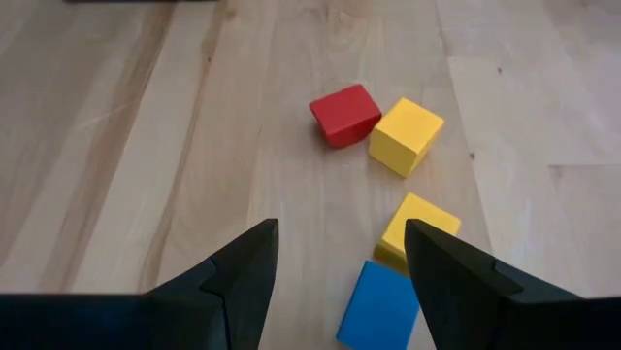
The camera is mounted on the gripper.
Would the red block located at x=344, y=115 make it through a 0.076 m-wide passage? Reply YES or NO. YES
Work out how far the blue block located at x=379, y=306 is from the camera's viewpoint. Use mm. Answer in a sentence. The blue block located at x=379, y=306 sits 143 mm from the camera.
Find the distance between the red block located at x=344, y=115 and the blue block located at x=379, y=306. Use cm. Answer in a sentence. The estimated distance from the blue block located at x=379, y=306 to the red block located at x=344, y=115 is 11.2 cm.
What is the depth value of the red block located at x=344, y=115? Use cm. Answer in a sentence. The camera is separated from the red block located at x=344, y=115 by 19.7 cm.
